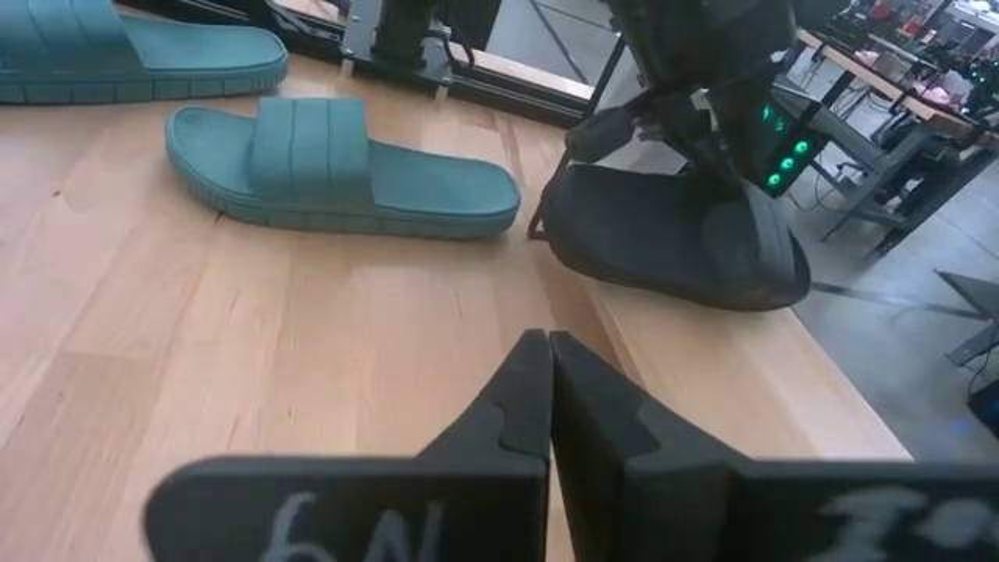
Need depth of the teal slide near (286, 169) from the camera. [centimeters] 33.1 cm.
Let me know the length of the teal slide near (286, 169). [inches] 9.9 in.
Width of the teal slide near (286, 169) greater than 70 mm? Yes.
